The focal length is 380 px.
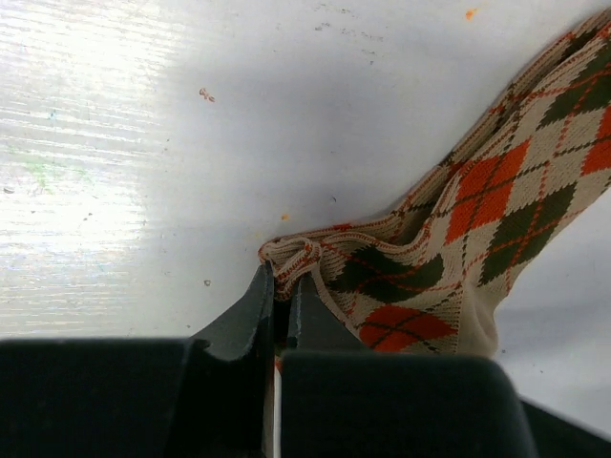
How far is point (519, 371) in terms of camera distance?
0.230m

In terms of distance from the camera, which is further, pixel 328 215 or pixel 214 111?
pixel 328 215

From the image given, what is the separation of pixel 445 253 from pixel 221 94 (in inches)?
4.79

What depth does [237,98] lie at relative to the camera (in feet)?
0.448

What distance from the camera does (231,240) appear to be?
15.6 centimetres

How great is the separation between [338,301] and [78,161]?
0.390 ft

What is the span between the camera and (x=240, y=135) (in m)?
0.142

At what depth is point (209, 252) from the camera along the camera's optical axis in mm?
155

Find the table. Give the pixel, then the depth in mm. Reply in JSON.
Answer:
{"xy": [143, 143], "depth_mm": 135}

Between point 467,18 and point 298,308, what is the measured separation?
13.2 cm

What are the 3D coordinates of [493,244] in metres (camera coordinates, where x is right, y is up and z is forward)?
(0.093, -0.007, 0.182)

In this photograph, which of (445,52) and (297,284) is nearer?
(297,284)

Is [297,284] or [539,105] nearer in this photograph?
[297,284]

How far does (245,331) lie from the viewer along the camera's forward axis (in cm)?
8.4

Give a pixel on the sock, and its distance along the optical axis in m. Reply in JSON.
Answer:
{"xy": [459, 239], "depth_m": 0.177}

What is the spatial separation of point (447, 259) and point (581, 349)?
139mm

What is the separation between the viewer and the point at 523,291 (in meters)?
0.206

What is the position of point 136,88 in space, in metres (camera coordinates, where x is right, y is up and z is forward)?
(-0.058, 0.049, 0.128)

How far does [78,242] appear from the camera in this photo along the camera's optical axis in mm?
142
